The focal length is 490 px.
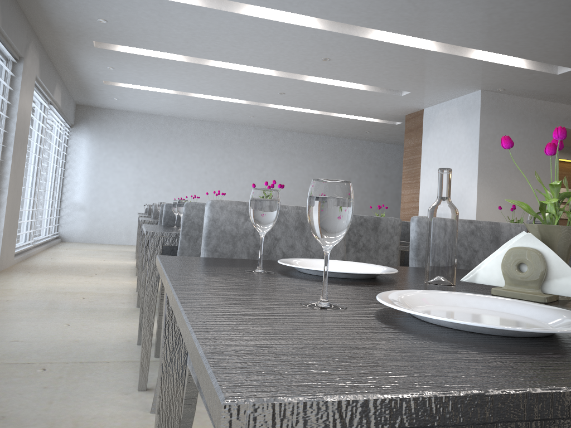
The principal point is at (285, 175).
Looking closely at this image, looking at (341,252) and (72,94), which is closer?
(341,252)

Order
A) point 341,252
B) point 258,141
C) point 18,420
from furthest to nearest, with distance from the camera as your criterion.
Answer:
point 258,141 > point 18,420 > point 341,252

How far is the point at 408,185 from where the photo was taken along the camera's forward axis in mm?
7651

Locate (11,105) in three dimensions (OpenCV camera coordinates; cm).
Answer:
(-270, -69, 486)

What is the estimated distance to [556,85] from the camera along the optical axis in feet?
19.0

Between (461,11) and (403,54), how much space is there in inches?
44.7

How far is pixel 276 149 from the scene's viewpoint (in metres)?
10.1

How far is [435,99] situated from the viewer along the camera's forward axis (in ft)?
22.4

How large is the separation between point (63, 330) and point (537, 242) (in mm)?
2728

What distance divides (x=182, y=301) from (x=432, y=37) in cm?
458

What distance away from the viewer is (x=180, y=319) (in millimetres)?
463

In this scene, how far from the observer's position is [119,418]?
5.55 feet

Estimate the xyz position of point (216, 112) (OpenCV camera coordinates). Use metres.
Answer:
(-1.24, -1.12, 8.85)

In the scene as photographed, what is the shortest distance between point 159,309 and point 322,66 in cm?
395

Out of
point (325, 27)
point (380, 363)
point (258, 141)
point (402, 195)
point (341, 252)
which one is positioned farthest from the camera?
point (258, 141)

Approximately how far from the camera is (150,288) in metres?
1.98

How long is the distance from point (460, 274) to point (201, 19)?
4.07 meters

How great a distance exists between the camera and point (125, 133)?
9.26 meters

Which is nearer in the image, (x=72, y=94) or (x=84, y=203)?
(x=72, y=94)

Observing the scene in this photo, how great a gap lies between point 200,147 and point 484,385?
9.54m

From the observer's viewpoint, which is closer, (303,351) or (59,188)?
(303,351)

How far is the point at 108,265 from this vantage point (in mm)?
5884

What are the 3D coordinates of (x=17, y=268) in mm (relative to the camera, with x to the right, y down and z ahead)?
(-2755, 962, 5059)
